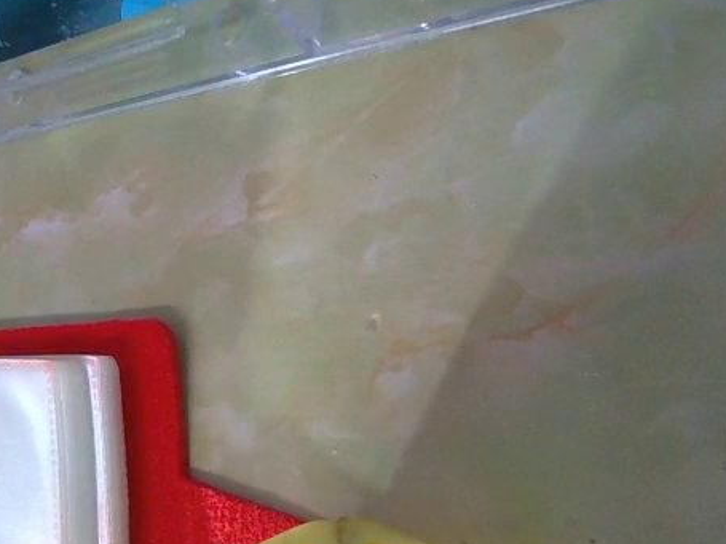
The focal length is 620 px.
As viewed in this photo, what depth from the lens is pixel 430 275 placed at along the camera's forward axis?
0.095m

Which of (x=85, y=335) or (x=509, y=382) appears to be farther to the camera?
(x=85, y=335)

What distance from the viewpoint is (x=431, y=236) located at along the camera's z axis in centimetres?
9.6

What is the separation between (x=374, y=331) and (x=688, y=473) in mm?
47

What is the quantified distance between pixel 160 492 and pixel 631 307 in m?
0.086

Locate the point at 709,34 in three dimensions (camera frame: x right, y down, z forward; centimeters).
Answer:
(4.4, -3.0, 8.2)

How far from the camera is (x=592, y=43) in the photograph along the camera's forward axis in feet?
0.291

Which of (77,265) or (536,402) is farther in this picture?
(77,265)

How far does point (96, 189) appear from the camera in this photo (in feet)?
0.426

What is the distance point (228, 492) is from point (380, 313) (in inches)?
1.68

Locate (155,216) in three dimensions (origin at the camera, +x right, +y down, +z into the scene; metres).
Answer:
(-0.041, -0.011, 0.121)

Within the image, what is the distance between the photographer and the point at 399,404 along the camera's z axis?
3.73 inches

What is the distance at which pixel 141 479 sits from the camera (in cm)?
11.2

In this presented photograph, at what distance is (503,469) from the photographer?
8.7cm

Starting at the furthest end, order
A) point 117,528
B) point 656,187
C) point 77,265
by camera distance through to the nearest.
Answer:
point 77,265, point 117,528, point 656,187

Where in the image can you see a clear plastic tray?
[213, 53]

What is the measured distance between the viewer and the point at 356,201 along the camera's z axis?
10.2 cm
